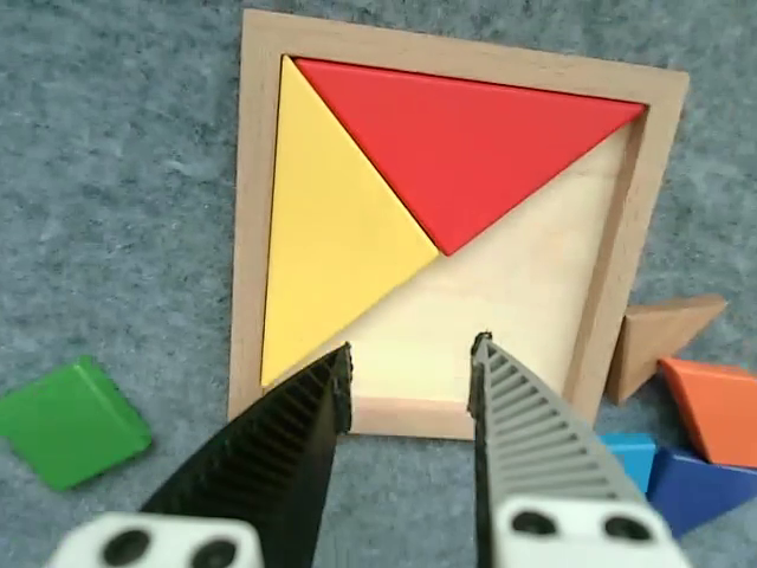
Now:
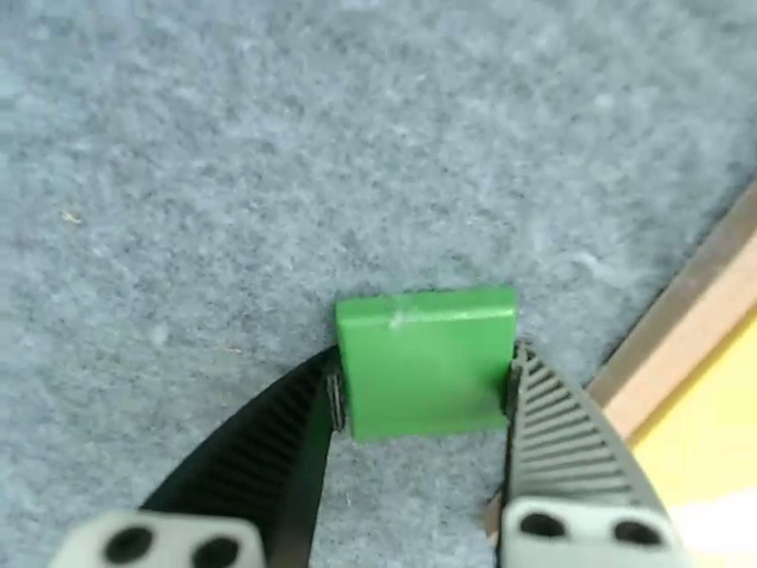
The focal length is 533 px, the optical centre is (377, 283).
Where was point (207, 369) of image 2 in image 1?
out of view
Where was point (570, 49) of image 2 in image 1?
[93, 35]
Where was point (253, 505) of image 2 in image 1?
on the gripper
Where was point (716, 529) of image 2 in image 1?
[407, 358]
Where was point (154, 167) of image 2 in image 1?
out of view
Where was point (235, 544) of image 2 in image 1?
on the gripper
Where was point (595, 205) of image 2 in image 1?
[162, 123]
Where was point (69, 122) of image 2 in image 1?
out of view
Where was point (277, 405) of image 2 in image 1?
on the gripper
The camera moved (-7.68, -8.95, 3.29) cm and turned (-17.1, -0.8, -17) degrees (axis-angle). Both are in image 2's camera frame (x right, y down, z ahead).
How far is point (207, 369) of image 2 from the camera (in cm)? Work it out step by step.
Match in image 1: out of view, so can't triangulate
Depth by eye ≈ 12.8 cm
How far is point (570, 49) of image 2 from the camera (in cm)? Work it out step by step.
Match in image 1: (93, 35)
Lens distortion: small
Corrected for the turn = (93, 35) rotated by (17.1, 0.8, 17) degrees = (165, -292)
Shift in x = 165 - 570 = -405 px
Pixels from centre = 165 - 377 = -212 px
Depth = (focal length * move right - pixels from centre * move ahead) / shift = (533 * (-7.68) - (-212) * 3.29) / (-405) = (-4093.44 - (-697.48)) / (-405) = -3395.96 / (-405) = 8.4 cm
